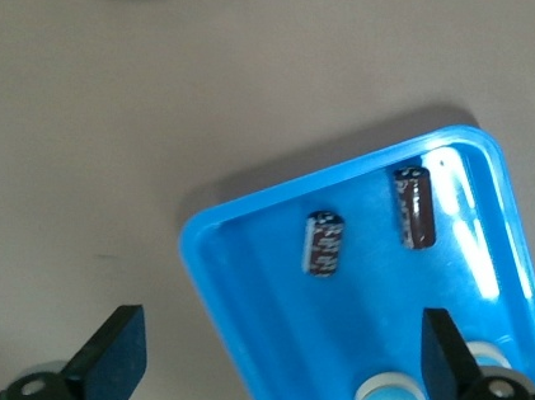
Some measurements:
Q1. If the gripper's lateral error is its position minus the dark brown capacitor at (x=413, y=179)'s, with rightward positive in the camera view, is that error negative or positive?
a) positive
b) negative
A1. b) negative

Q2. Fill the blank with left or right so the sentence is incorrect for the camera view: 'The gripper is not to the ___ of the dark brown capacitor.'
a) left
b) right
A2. a) left

